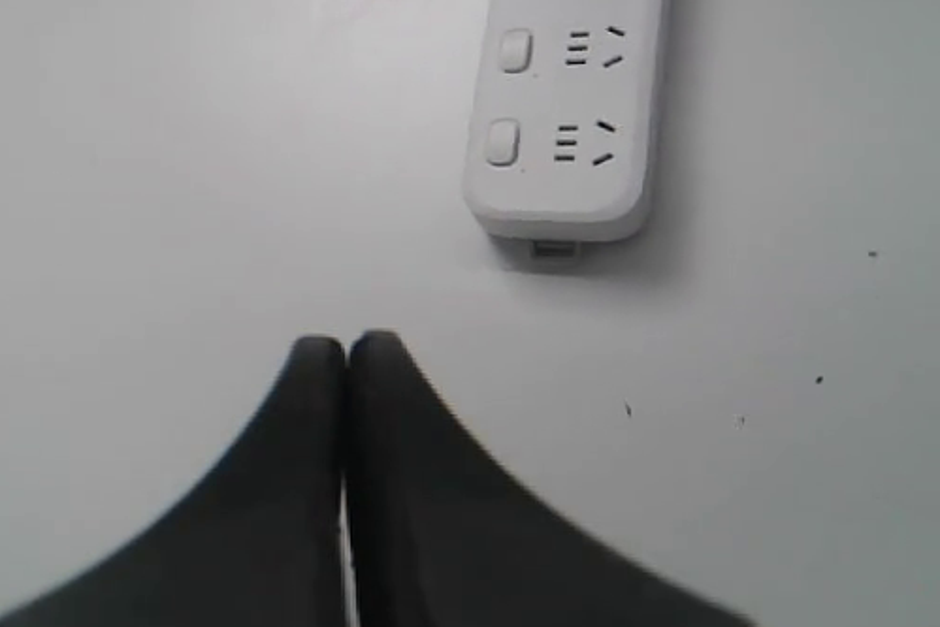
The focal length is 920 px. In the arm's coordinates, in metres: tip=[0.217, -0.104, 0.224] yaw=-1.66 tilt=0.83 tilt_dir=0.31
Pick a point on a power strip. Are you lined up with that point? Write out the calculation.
Power strip: at (564, 119)
Where the gripper would land if lowered vertically: (610, 525)
Error right in the picture ≈ 0.002 m
Error up in the picture ≈ 0.150 m
Picture right, in the arm's axes = (cos(yaw), sin(yaw)) = (cos(-1.66), sin(-1.66)) = (-0.089, -0.996)
Picture up, in the arm's axes = (-sin(yaw), cos(yaw)) = (0.996, -0.089)
Move = error right × picture right + error up × picture up = 0.002 × (-0.089, -0.996) + 0.150 × (0.996, -0.089) = (0.149, -0.015) m
Target = tip + move = (0.217, -0.104) + (0.149, -0.015) = (0.366, -0.119) m
Distance to move = √(0.149² + (-0.015)²) = 0.150 m
Lined up (within 0.02 m)? 0.150 ≥ 0.02, so no
